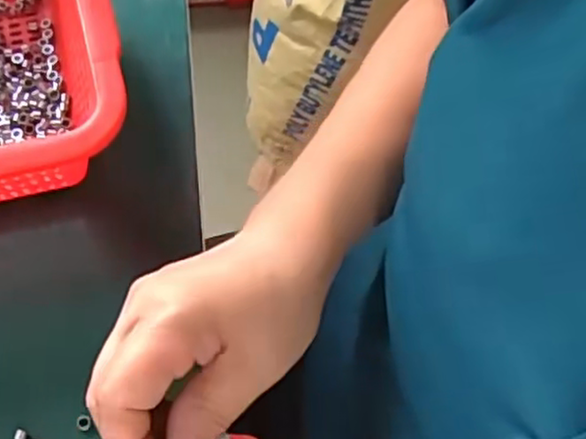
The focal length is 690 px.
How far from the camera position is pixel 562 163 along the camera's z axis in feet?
0.742

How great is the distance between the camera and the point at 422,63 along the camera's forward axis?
383 millimetres

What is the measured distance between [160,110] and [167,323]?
212mm

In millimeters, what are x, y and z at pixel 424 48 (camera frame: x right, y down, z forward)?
(68, -94, 394)

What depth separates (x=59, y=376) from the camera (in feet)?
1.183

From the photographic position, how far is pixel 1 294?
14.70 inches

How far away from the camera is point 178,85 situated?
1.486ft

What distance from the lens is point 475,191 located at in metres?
0.252

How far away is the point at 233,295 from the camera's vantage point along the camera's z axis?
0.277 metres

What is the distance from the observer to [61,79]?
426 millimetres

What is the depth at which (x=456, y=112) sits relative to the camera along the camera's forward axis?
0.901 ft

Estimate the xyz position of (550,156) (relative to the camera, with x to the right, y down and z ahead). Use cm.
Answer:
(7.6, -2.0, 23.0)

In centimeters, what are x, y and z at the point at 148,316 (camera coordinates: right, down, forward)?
(-5.8, 3.8, 27.0)
